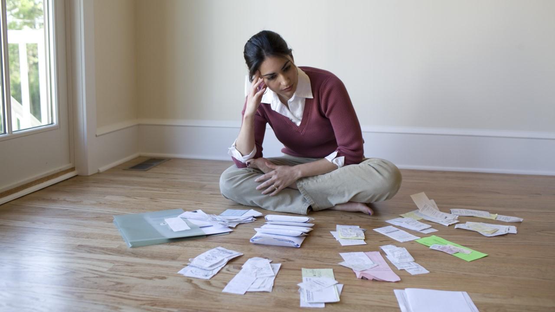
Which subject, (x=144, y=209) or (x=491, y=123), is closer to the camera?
(x=144, y=209)

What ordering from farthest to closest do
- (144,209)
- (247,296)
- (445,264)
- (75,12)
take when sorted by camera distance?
(75,12) > (144,209) > (445,264) > (247,296)

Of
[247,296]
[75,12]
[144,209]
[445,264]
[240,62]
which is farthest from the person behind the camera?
[240,62]

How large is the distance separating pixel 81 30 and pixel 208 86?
1.04 metres

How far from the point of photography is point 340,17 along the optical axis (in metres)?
3.57

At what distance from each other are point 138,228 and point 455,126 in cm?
240

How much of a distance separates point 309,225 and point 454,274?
26.3 inches

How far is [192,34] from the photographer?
3.75 metres

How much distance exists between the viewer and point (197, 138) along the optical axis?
152 inches

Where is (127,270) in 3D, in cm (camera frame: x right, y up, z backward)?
(-53, -41, -176)

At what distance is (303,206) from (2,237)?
1330 mm

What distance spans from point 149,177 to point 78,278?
5.06 feet

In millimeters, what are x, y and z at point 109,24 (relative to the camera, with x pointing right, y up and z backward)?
(-1150, 906, -3418)

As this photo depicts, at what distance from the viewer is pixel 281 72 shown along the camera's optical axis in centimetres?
216

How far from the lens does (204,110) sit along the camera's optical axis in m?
3.84

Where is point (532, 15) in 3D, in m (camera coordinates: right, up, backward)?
(1.73, 0.95, -3.38)

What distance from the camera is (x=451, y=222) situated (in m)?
2.37

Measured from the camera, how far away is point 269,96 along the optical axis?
247 centimetres

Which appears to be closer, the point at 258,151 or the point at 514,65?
the point at 258,151

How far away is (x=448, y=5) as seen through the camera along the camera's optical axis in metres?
3.44

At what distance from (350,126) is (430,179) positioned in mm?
1222

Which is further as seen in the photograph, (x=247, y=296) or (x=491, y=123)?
(x=491, y=123)

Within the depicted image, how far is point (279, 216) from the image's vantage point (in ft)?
7.64
